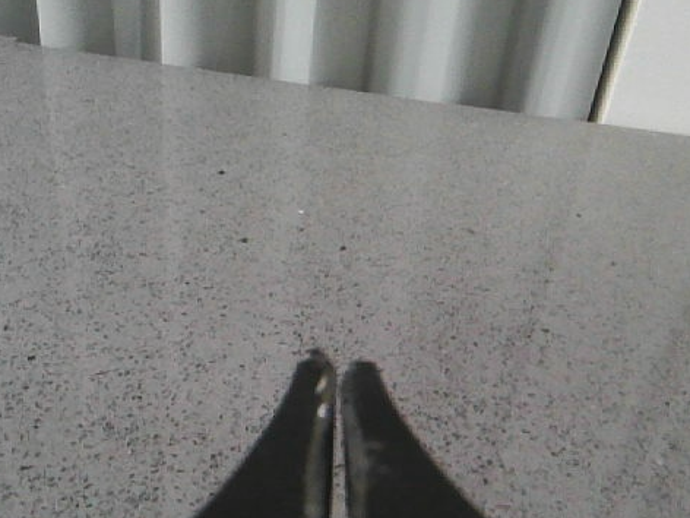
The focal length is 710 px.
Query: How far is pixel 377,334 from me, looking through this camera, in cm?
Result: It's 36.4 centimeters away.
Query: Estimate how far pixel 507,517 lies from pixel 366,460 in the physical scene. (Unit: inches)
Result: Somewhere around 8.6 inches.
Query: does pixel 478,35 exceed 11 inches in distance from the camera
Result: Yep
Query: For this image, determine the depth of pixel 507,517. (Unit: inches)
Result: Roughly 11.0 inches from the viewpoint.
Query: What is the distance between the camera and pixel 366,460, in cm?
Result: About 8.4 centimeters from the camera.
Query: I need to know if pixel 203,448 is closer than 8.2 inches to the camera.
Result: Nope
